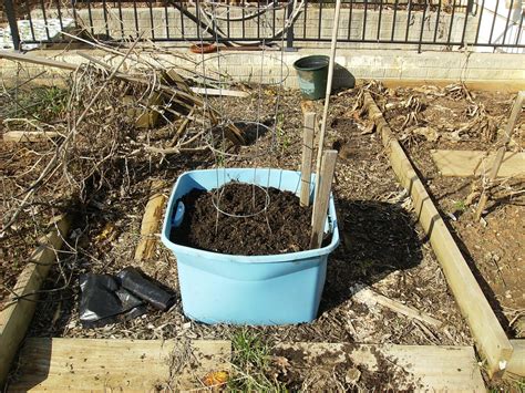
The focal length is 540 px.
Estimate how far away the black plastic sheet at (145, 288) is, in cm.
282.0
